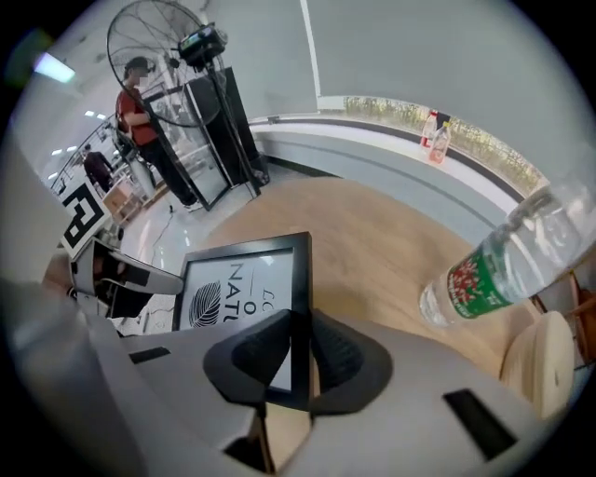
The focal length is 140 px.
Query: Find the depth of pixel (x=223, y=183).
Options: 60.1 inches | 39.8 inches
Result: 60.1 inches
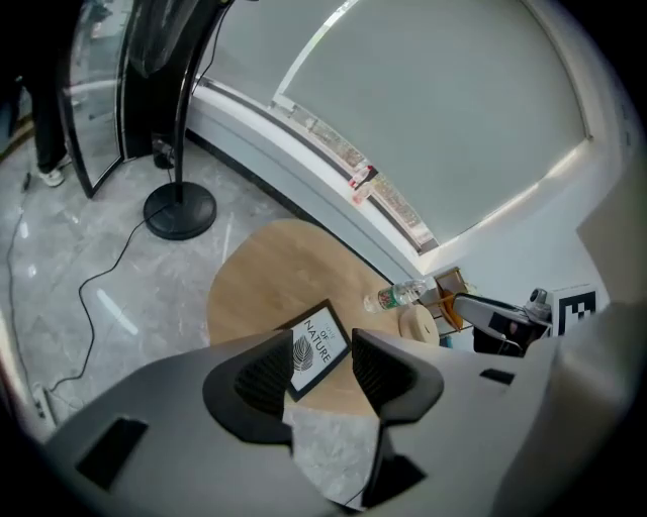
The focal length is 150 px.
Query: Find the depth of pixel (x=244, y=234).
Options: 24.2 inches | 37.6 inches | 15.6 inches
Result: 37.6 inches
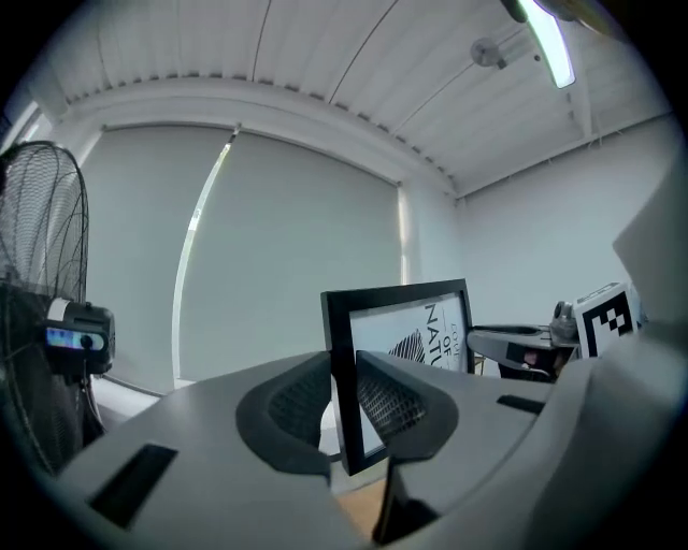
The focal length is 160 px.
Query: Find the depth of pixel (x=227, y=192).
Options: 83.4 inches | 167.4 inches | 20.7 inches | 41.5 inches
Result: 41.5 inches
